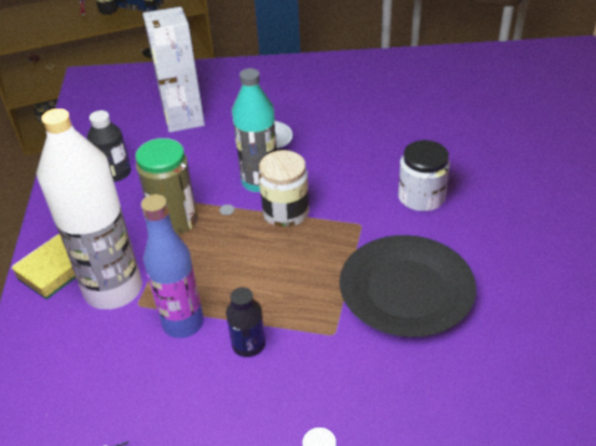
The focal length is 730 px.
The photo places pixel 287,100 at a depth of 147 centimetres.
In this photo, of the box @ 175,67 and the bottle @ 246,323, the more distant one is the box.
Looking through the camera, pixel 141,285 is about 112 centimetres away.
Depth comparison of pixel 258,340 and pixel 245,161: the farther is pixel 245,161.
